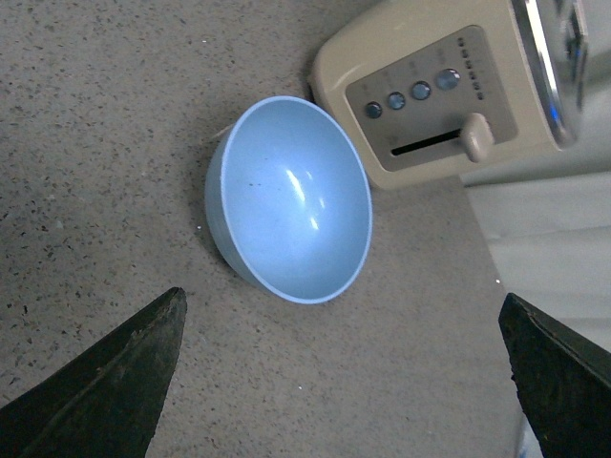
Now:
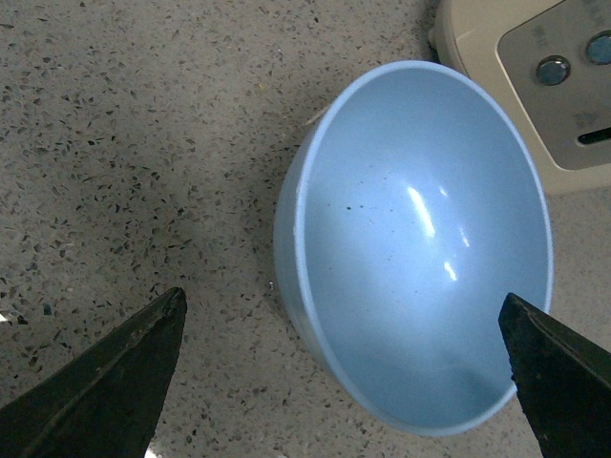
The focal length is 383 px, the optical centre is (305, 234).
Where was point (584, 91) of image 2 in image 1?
[390, 123]
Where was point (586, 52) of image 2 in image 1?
[388, 102]
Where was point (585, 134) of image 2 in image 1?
[394, 149]
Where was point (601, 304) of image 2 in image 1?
[425, 272]
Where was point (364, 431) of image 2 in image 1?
[258, 330]
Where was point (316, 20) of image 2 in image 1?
[233, 62]
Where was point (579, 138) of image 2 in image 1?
[392, 151]
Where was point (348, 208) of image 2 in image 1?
[251, 185]
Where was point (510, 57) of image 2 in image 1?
[351, 99]
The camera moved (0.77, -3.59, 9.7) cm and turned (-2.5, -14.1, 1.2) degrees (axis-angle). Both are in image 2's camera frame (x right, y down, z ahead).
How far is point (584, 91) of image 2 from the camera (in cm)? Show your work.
Match in image 1: (390, 123)
Lens distortion: small
Without the rotation = (390, 123) rotated by (2.5, 14.1, -1.2) degrees = (496, 90)
Disparity in x = 496 − 584 = -88 px
Pixels from centre = 496 − 305 = 191 px
Depth = (focal length × move right − pixels from centre × move ahead) / disparity = (383 × 0.77 − 191 × 9.7) / (-88) = (294.91 − 1852.7) / (-88) = -1557.79 / (-88) = 17.7 cm
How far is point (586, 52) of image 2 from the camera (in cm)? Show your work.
Match in image 1: (388, 102)
Lens distortion: small
Without the rotation = (388, 102) rotated by (2.5, 14.1, -1.2) degrees = (494, 67)
Disparity in x = 494 − 586 = -92 px
Pixels from centre = 494 − 305 = 189 px
Depth = (focal length × move right − pixels from centre × move ahead) / disparity = (383 × 0.77 − 189 × 9.7) / (-92) = (294.91 − 1833.3) / (-92) = -1538.39 / (-92) = 16.7 cm
